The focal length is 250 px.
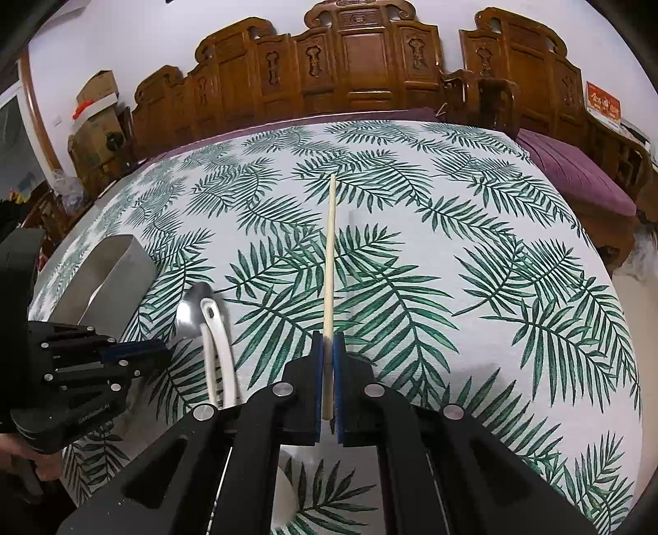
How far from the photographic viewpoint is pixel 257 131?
1.021 metres

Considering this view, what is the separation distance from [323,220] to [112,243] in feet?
0.957

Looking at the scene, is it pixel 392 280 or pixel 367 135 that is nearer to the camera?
pixel 392 280

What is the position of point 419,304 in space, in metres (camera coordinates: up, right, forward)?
(-0.020, 0.068, 0.178)

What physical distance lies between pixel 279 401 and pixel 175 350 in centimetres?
16.0

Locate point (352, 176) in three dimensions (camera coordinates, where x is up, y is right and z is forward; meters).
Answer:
(0.135, 0.033, 0.319)

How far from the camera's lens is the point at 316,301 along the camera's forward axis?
0.195 meters

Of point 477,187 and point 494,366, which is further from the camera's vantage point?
point 477,187

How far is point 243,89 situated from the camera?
40.71 inches

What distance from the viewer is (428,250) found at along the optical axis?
21.1 cm

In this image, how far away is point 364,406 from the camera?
0.076 m

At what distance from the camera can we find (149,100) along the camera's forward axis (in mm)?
1135

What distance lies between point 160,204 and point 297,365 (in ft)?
1.548

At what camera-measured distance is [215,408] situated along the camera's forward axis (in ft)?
0.226

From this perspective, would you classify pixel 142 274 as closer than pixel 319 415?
No

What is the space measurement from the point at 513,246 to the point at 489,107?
0.695 metres

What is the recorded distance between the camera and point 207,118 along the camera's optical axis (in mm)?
1172

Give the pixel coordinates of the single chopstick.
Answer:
(329, 255)
